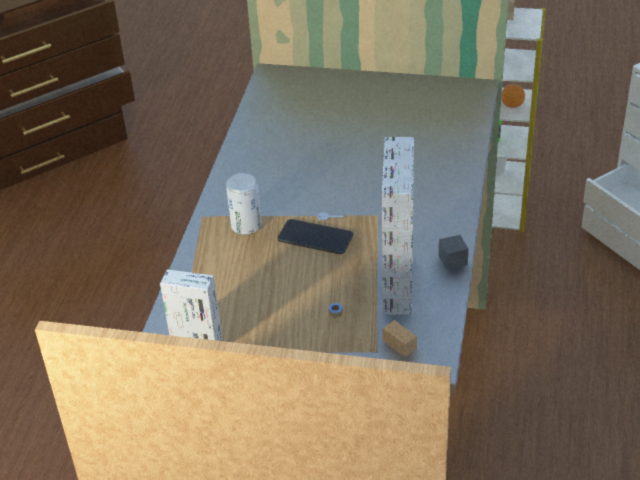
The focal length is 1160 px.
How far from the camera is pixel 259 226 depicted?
248.2 centimetres

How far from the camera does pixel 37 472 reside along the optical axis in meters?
3.027

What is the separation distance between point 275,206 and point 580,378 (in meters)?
1.137

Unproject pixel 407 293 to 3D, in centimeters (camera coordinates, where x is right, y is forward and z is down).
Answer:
(16.9, 223.7, 10.4)

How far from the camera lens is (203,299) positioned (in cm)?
212.3

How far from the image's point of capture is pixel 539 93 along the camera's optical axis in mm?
4248

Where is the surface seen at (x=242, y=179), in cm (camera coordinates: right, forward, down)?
(-16.3, 242.6, -12.7)

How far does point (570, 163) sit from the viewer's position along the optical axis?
392.4 cm

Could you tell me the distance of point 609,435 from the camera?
3039 mm

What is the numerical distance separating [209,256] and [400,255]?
462mm

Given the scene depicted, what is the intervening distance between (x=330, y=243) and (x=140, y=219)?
149.6 centimetres

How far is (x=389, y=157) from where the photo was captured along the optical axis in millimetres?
2158

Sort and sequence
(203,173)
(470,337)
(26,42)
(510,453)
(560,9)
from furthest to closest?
(560,9) > (203,173) > (26,42) > (470,337) > (510,453)

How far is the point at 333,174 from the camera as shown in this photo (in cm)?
262.6

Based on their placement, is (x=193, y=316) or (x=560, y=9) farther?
(x=560, y=9)

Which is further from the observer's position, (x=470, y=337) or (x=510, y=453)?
(x=470, y=337)

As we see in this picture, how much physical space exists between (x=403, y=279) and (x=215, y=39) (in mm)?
2638
